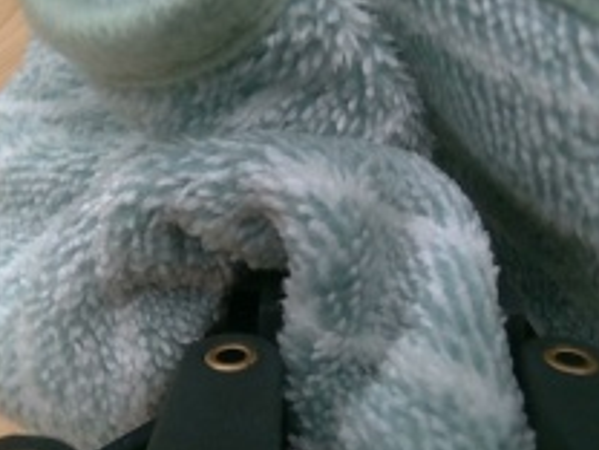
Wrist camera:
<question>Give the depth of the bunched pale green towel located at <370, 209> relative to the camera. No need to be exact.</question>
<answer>~8 cm</answer>
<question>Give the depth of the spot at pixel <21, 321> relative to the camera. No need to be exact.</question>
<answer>~9 cm</answer>
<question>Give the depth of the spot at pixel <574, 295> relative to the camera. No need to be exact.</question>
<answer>~9 cm</answer>
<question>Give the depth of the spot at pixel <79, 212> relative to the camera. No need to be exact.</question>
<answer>~9 cm</answer>
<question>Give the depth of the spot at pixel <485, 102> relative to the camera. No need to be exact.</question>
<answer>~8 cm</answer>
